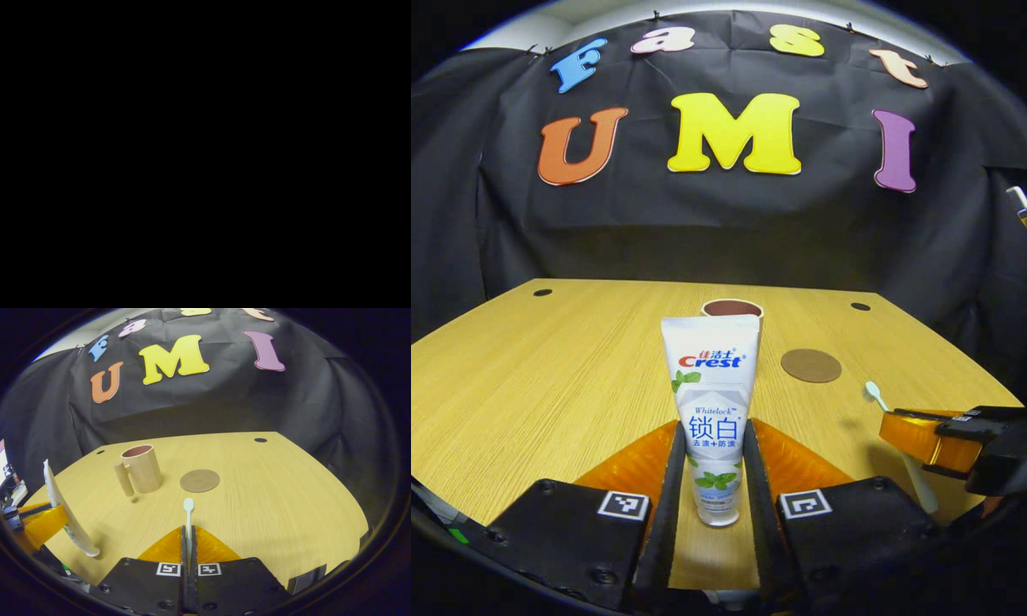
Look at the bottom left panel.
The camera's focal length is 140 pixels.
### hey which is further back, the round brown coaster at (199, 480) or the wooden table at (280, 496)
round brown coaster

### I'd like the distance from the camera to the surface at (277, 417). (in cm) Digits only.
55.5

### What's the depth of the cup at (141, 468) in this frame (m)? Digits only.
0.239

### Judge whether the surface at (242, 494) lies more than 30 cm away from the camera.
no

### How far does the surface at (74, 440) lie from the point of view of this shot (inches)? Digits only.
30.8

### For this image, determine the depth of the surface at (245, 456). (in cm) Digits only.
39.3

